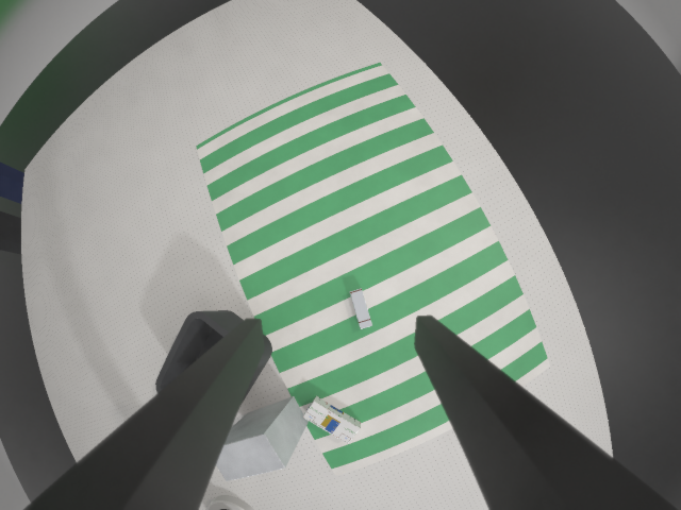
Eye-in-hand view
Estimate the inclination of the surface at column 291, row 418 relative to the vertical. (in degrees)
About 0°.
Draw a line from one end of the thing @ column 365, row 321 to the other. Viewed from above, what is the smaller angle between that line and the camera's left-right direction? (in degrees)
About 74°.
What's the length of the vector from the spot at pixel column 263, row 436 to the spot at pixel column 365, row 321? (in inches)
About 7 inches.
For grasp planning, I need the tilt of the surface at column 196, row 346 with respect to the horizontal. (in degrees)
About 89°.
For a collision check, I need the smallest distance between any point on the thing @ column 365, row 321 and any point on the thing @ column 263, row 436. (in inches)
About 5 inches.
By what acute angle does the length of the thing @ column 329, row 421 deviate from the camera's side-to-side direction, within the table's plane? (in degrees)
About 32°.
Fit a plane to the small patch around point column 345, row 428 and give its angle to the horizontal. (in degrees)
About 1°.
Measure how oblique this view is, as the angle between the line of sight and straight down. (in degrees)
About 10°.
